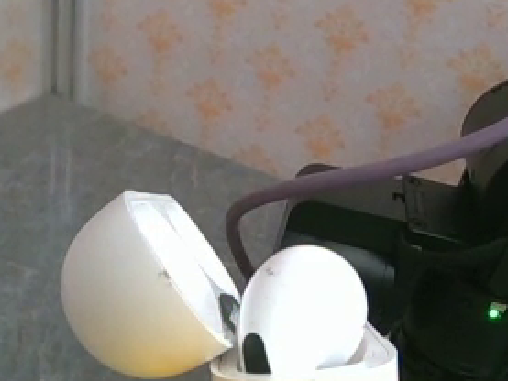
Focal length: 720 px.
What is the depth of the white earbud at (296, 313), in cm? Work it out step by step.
Real size ≈ 1.5 cm
Opposite edges: (239, 313), (365, 313)
Apparent size = 365 - 239 = 126 px
Depth = focal length × real size / apparent size = 720 × 1.5 / 126 = 8.6 cm
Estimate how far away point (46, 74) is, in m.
0.88
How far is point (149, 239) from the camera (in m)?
0.07
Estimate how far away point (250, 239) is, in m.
0.67
